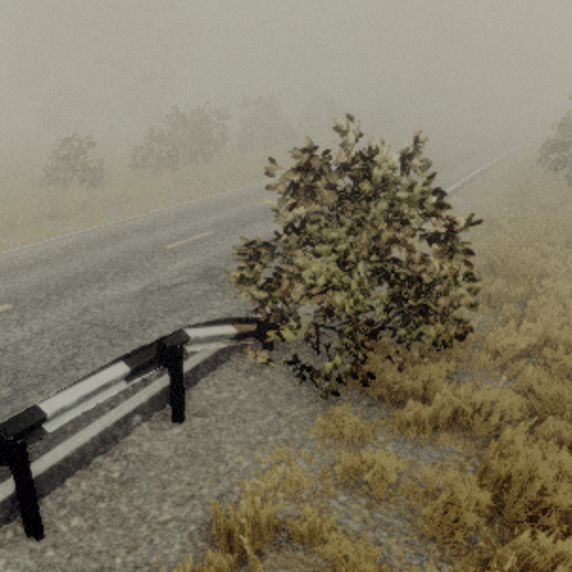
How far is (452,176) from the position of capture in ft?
79.1

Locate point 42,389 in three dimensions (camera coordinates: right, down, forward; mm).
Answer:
(-2676, 1159, 6554)

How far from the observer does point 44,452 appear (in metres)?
5.43

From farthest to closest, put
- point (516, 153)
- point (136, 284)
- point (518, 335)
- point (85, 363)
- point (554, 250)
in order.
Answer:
point (516, 153) > point (554, 250) > point (136, 284) > point (518, 335) > point (85, 363)

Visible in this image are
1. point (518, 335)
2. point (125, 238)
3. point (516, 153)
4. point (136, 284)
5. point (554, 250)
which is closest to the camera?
point (518, 335)

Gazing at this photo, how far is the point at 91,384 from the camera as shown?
530 cm

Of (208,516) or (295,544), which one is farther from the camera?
(208,516)

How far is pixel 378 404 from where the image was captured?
6509 mm

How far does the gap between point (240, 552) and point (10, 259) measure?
33.0ft

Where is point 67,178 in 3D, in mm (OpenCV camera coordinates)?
(-8210, -3939, 23015)

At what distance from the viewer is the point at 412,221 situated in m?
6.54

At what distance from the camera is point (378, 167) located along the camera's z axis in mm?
5951

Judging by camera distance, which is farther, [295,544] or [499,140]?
[499,140]

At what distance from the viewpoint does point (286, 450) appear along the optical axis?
567 centimetres

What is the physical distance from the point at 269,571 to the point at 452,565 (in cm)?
133

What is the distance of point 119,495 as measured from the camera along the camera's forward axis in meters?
5.03

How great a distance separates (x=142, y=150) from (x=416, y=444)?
77.4 ft

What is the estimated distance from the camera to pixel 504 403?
18.9 feet

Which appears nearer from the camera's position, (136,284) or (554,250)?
(136,284)
